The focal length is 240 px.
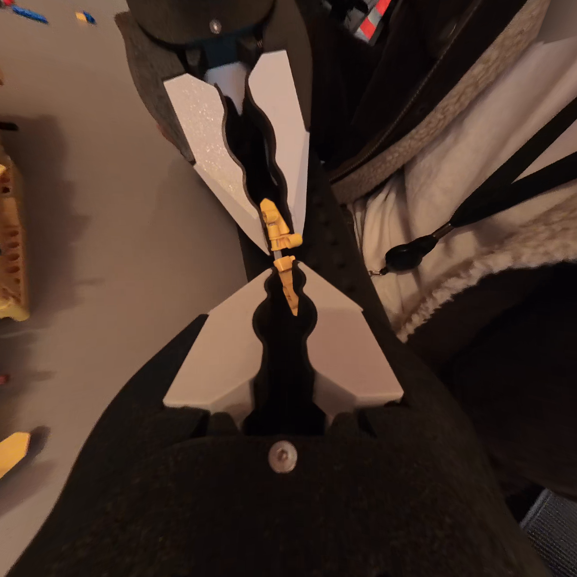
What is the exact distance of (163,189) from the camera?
0.20 metres

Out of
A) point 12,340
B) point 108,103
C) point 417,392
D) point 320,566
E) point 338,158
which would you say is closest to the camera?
point 320,566

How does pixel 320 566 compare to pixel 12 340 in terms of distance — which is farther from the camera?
pixel 12 340

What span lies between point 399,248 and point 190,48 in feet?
0.66

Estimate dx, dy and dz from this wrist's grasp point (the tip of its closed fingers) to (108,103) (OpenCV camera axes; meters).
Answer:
(-0.163, -0.153, 0.067)

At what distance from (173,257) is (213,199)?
70 millimetres

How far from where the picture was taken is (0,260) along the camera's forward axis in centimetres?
11.6

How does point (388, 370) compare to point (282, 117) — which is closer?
point (388, 370)

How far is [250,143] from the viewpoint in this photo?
0.778ft

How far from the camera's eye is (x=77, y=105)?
205mm

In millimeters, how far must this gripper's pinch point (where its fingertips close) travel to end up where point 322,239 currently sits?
64

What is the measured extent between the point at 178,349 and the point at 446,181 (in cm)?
25.1

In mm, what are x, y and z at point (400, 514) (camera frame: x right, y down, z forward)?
(20, 40, 42)

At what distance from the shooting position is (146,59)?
12.0cm

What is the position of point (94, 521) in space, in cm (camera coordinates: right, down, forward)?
(-3.3, 4.0, 4.1)

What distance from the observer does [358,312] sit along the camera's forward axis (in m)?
0.10

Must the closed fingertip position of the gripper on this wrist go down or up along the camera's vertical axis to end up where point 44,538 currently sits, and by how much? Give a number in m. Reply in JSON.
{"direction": "down", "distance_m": 0.058}

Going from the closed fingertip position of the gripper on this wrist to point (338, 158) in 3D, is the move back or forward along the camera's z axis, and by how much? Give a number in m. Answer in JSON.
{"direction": "forward", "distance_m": 0.143}

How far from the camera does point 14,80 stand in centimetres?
19.3

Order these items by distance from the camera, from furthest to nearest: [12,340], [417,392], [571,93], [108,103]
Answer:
[108,103], [571,93], [12,340], [417,392]

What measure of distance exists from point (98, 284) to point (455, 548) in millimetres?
185

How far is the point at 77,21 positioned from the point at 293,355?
1.337 feet

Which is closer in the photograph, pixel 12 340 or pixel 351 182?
pixel 12 340

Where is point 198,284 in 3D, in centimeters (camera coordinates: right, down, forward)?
(-6.4, -0.3, 17.1)

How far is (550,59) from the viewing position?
0.15 m

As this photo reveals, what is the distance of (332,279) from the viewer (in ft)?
0.61

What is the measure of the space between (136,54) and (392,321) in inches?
9.90
